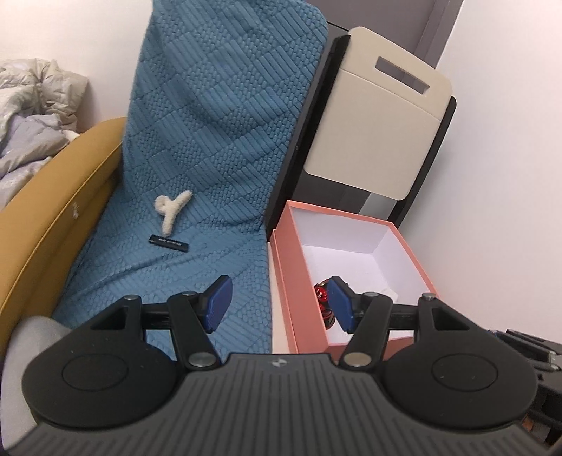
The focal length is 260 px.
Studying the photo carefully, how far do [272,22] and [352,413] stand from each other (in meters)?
0.530

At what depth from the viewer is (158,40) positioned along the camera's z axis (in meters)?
0.366

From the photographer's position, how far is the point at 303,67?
43.6 centimetres

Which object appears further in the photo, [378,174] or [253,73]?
[378,174]

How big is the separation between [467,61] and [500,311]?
74.1cm

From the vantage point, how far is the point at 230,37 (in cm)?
39.6

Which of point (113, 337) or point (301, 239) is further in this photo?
point (301, 239)

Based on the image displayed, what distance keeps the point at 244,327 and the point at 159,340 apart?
0.471 ft

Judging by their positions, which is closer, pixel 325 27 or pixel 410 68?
pixel 325 27

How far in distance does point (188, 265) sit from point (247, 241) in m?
0.158

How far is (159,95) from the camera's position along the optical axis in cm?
42.7

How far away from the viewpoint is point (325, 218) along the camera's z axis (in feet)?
1.988

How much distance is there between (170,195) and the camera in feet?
1.785

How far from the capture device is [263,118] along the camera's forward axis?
1.576 feet

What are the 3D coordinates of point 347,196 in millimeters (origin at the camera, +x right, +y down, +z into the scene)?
(283, -105, 1137)

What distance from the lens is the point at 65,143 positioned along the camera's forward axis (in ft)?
1.453

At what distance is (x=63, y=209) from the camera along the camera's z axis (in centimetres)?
29.0

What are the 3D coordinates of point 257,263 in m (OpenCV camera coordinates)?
(-0.054, 0.091, 0.547)

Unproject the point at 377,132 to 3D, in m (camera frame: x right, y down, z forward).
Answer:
(0.203, -0.191, 0.522)

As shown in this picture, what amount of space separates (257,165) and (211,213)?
0.152 metres

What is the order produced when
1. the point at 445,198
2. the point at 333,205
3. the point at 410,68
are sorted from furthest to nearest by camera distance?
the point at 333,205 > the point at 445,198 > the point at 410,68

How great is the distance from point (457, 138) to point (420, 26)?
1.649 ft

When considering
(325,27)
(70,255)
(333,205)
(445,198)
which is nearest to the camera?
(70,255)
